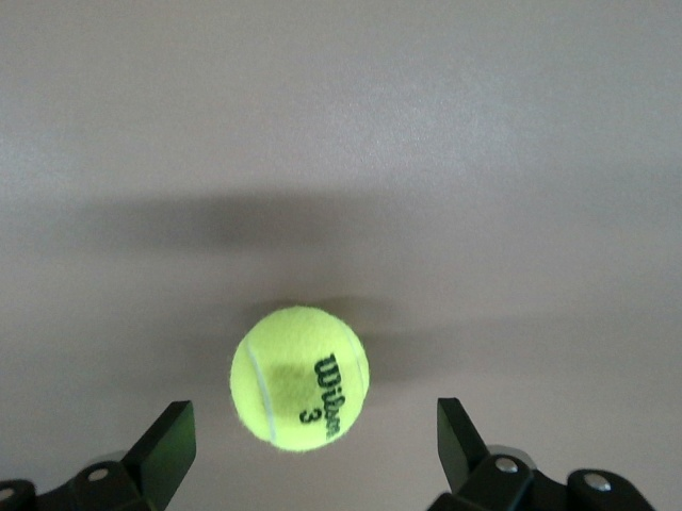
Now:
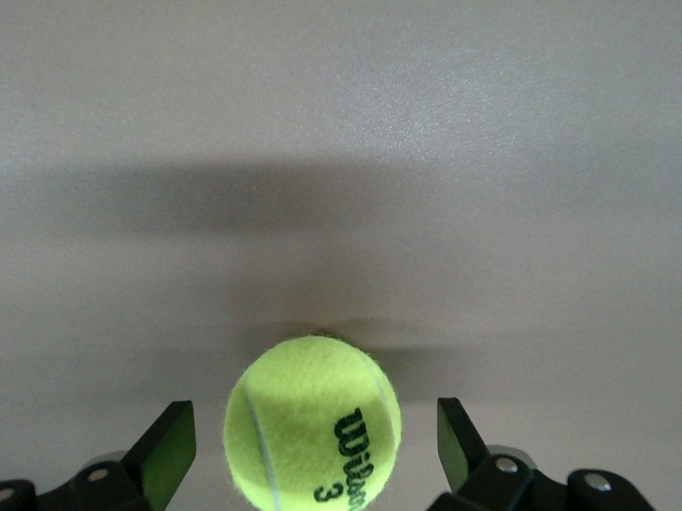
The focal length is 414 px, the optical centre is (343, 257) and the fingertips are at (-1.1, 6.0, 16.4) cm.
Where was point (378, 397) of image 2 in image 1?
[349, 347]
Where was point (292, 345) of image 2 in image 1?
[283, 312]
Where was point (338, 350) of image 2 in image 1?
[318, 314]
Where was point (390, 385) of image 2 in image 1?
[360, 342]
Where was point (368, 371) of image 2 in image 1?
[341, 329]
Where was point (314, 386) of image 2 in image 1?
[299, 338]
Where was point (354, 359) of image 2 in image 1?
[330, 320]
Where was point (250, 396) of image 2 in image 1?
[251, 346]
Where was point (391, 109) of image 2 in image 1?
[384, 142]
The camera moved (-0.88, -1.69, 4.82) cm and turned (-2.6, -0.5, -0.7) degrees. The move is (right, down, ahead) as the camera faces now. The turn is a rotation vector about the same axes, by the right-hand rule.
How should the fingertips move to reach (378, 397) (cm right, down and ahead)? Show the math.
Match in image 1: (349, 347)
Lens distortion: small
Corrected for the turn = (349, 347) rotated by (2.6, 0.5, 0.7) degrees = (352, 328)
Shift in y = 328 - 397 = -69 px
Pixels from centre = 328 - 257 = 71 px
Depth = (focal length · move down - pixels from centre · move ahead) / shift = (414 · (-1.69) - 71 · 4.82) / (-69) = (-699.66 - 342.22) / (-69) = -1041.88 / (-69) = 15.1 cm
Right of the camera = (x - centre x) · depth / focal length = (378 - 343) · 15.1 / 414 = 1.3 cm
Down from the camera = (y - centre y) · depth / focal length = (397 - 257) · 15.1 / 414 = 5.1 cm
From the fingertips = (right, down, depth) - fingertips = (1.3, 5.1, 15.1) - (-1.1, 6.0, 16.4) = (2.4, -0.9, -1.3) cm
Between the fingers? maybe
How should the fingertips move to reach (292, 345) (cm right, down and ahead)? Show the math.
Match in image 1: (283, 312)
Lens distortion: small
Corrected for the turn = (283, 312) rotated by (2.6, 0.5, 0.7) degrees = (286, 292)
Shift in y = 292 - 345 = -53 px
Pixels from centre = 292 - 257 = 35 px
Depth = (focal length · move down - pixels from centre · move ahead) / shift = (414 · (-1.69) - 35 · 4.82) / (-53) = (-699.66 - 168.7) / (-53) = -868.36 / (-53) = 16.4 cm
Right of the camera = (x - centre x) · depth / focal length = (292 - 343) · 16.4 / 414 = -2.0 cm
Down from the camera = (y - centre y) · depth / focal length = (345 - 257) · 16.4 / 414 = 3.5 cm
From the fingertips = (right, down, depth) - fingertips = (-2.0, 3.5, 16.4) - (-1.1, 6.0, 16.4) = (-0.9, -2.5, 0.0) cm
Between the fingers? no
